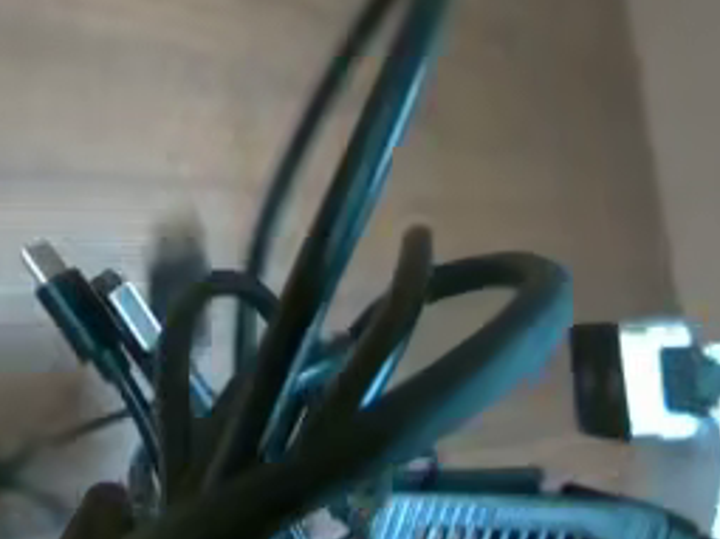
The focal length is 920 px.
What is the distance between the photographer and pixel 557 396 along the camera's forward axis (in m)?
0.679

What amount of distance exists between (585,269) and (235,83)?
394mm

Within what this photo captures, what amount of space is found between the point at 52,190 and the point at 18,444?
0.098 meters

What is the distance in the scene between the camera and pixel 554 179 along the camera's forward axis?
727 millimetres

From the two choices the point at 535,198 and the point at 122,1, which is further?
the point at 535,198

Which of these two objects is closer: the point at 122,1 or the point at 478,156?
the point at 122,1

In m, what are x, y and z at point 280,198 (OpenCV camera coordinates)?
(-0.040, -0.035, 0.460)

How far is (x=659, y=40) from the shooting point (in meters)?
0.921

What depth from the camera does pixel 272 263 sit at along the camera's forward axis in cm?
44.7

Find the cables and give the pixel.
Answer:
[317, 359]

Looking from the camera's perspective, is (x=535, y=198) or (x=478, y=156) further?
(x=535, y=198)

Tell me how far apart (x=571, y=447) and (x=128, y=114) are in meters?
0.431

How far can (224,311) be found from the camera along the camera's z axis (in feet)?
1.327

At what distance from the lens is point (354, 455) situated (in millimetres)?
90

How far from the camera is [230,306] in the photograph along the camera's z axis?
1.338 ft

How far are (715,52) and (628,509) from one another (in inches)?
27.95

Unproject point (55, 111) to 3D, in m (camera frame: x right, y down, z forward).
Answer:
(-0.122, -0.063, 0.350)

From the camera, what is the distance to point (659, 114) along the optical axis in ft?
3.034
